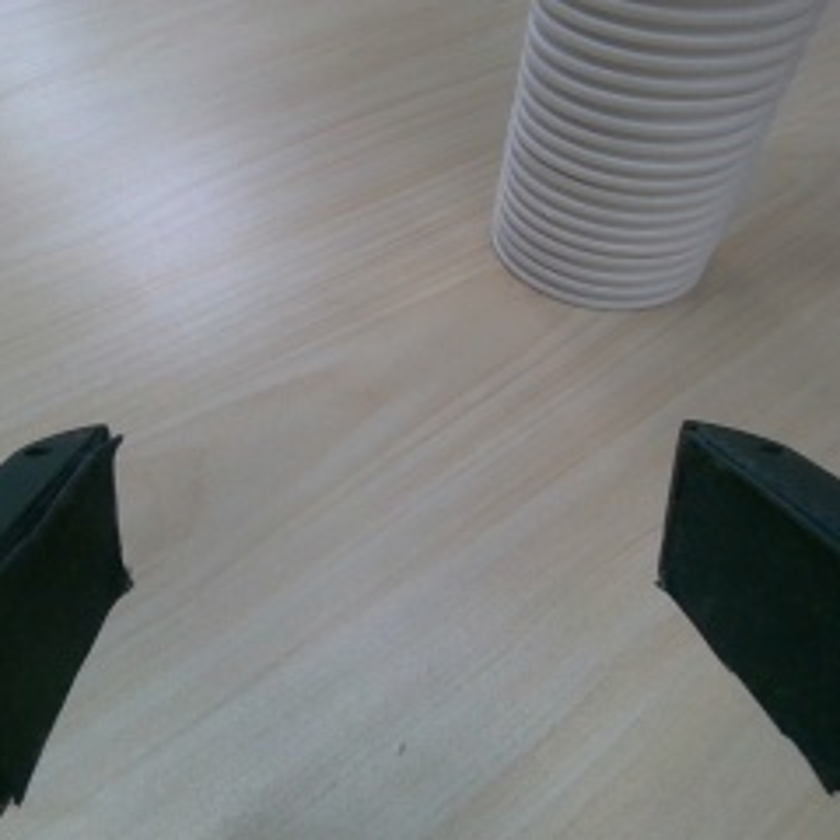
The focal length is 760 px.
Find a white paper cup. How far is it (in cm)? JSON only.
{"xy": [656, 78], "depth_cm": 18.8}
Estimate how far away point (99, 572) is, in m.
0.089
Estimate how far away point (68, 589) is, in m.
0.081
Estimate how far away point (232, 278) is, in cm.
25.8
